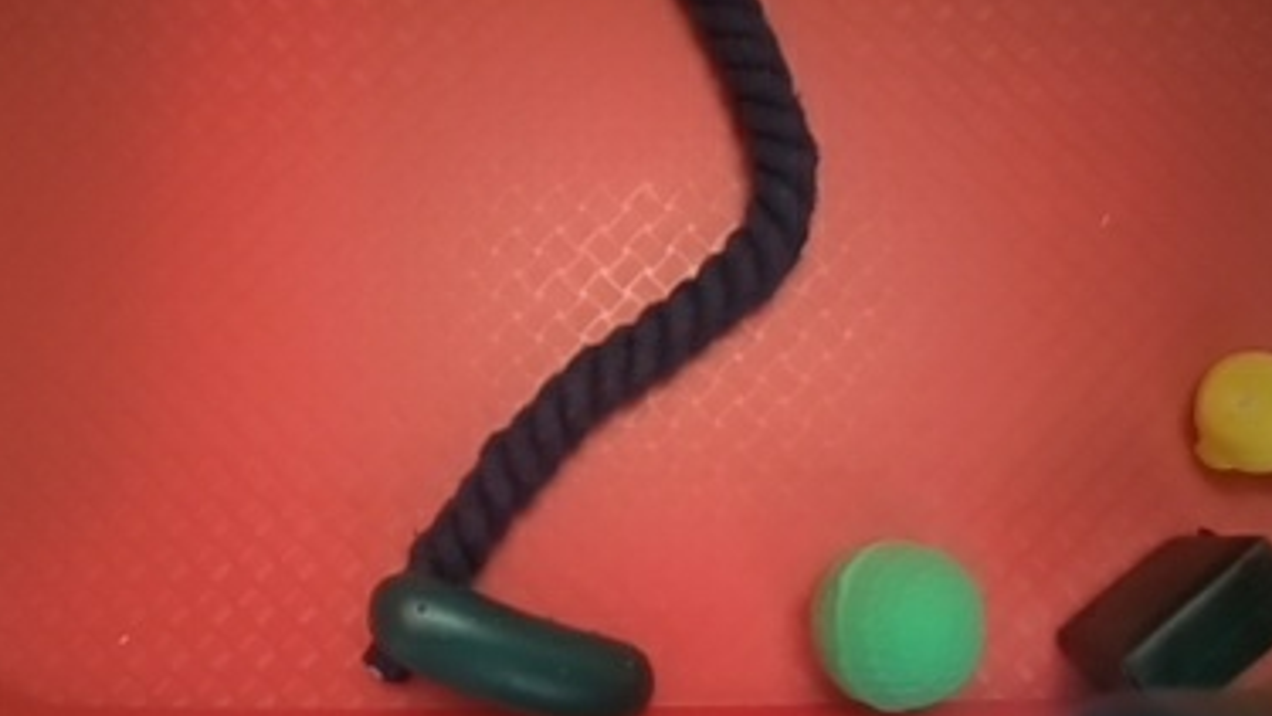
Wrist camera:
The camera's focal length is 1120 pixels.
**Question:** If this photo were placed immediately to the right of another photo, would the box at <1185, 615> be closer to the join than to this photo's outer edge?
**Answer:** no

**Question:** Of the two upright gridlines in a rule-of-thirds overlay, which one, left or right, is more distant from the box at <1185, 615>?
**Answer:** left

